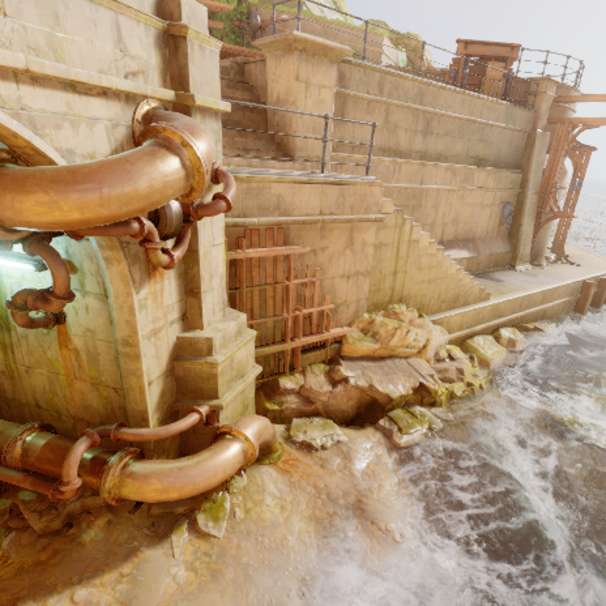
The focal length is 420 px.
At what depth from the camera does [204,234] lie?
19.6ft

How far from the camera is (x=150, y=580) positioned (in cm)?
515

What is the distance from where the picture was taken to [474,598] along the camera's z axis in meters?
5.63

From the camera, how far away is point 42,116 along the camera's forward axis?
3.90m

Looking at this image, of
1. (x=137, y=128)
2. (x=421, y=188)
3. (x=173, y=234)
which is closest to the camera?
(x=137, y=128)

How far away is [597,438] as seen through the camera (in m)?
8.97

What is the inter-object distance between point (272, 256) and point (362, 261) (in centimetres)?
224

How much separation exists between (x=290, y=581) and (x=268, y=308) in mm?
4465

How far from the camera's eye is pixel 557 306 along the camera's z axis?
15543 mm

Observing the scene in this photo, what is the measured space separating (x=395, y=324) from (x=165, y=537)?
6306 mm

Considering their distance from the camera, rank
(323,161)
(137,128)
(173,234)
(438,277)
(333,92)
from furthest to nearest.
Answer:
1. (438,277)
2. (333,92)
3. (323,161)
4. (173,234)
5. (137,128)

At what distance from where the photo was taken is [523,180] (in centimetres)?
1624

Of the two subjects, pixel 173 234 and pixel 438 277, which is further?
pixel 438 277

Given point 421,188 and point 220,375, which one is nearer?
point 220,375

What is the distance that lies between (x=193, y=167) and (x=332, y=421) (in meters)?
5.69

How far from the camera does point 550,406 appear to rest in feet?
34.1

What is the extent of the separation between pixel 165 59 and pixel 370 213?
15.3 feet

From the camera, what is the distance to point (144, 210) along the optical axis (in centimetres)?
406

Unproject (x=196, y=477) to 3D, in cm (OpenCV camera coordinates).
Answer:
(-136, 226, 539)

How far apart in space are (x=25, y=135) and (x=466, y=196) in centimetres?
1375

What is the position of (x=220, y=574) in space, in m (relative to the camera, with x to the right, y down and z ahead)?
(-1.09, 3.60, 5.39)

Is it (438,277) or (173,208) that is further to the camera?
(438,277)

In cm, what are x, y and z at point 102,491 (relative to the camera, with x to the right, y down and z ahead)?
(-245, 235, 528)
